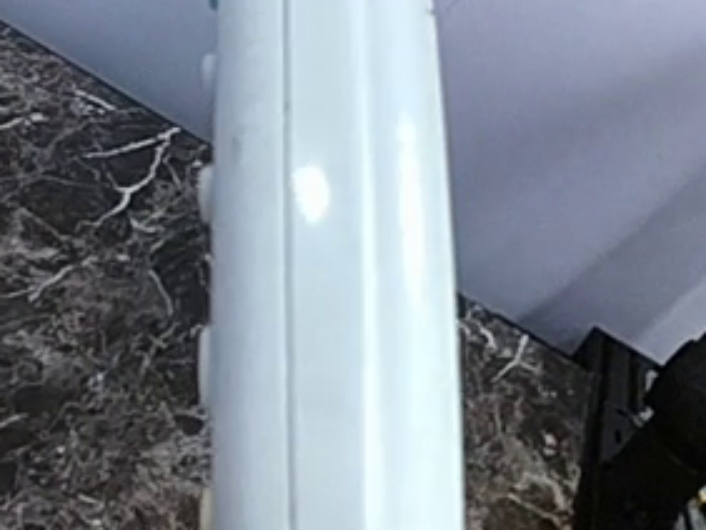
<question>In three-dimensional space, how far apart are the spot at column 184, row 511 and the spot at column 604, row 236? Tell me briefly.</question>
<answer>Roughly 46.5 cm in a straight line.</answer>
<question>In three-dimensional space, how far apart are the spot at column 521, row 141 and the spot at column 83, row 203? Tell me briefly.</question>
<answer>Roughly 36.7 cm in a straight line.</answer>
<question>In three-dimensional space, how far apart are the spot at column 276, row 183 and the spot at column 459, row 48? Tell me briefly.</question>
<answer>Roughly 66.4 cm in a straight line.</answer>
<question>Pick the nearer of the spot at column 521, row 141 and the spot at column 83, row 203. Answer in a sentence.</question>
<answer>That's the spot at column 83, row 203.</answer>
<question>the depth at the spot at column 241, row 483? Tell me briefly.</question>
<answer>Estimated at 6.4 cm.</answer>
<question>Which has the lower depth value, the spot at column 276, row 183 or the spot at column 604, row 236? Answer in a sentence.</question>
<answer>Pretty sure it's the spot at column 276, row 183.</answer>
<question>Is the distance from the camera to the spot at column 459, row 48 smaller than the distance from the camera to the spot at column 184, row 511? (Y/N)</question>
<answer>N</answer>
